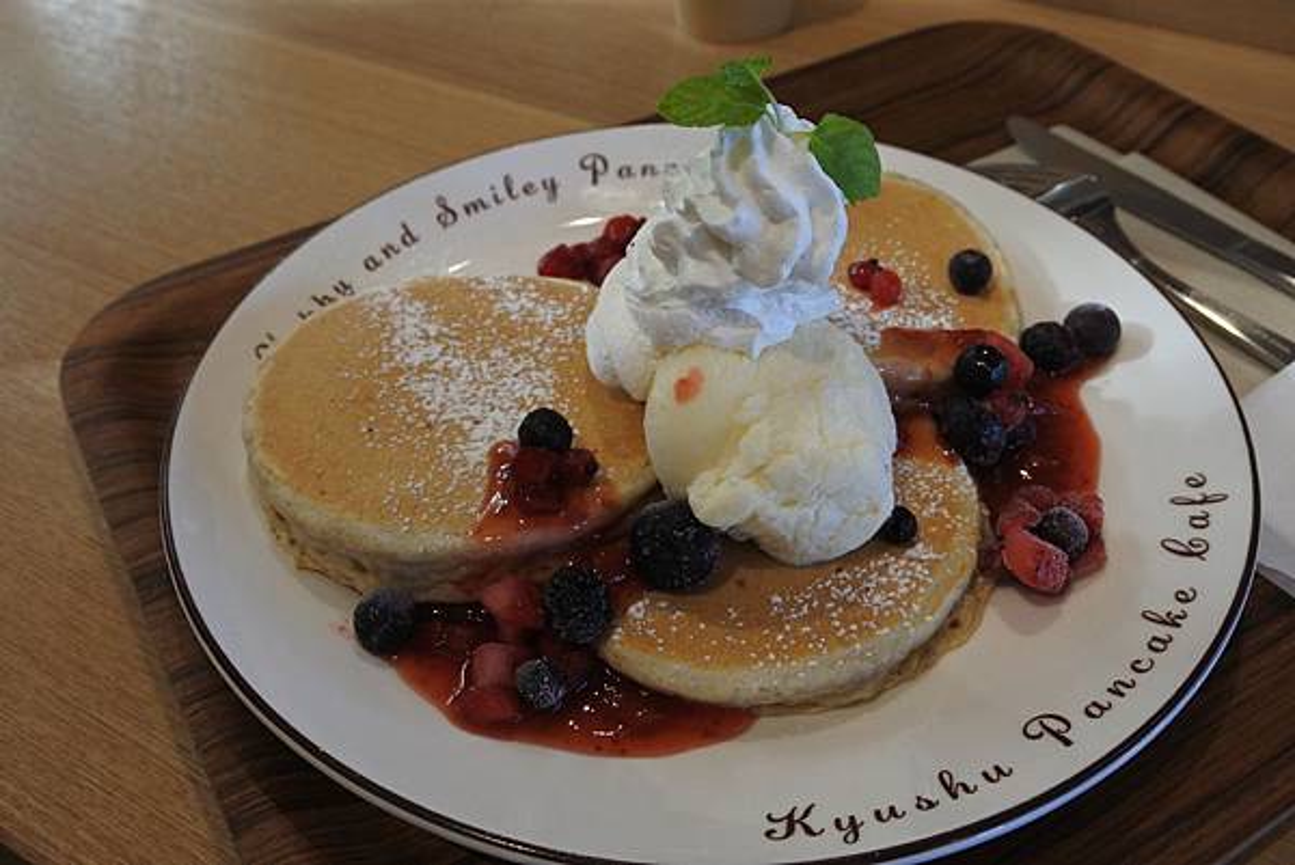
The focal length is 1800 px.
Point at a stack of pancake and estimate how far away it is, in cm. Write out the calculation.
Location: (523, 350)
Edge pixels: (244, 421), (976, 518)
Size in pixels = √((976 - 244)² + (518 - 421)²) = 738 px
Real size ≈ 17.8 cm
Distance from the camera = focal length × real size / size in pixels = 1800 × 17.8 / 738 = 43.4 cm
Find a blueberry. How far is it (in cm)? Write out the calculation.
Location: (672, 546)
Edge pixels: (639, 514), (704, 581)
Size in pixels = √((704 - 639)² + (581 - 514)²) = 93 px
Real size ≈ 2.1 cm
Distance from the camera = focal length × real size / size in pixels = 1800 × 2.1 / 93 = 40.6 cm
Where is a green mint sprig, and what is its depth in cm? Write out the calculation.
Location: (754, 102)
Edge pixels: (678, 83), (879, 169)
Size in pixels = √((879 - 678)² + (169 - 83)²) = 219 px
Real size ≈ 4.9 cm
Distance from the camera = focal length × real size / size in pixels = 1800 × 4.9 / 219 = 40.3 cm
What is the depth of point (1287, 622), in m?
0.422
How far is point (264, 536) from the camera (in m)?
0.439
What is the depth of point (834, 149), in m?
0.407
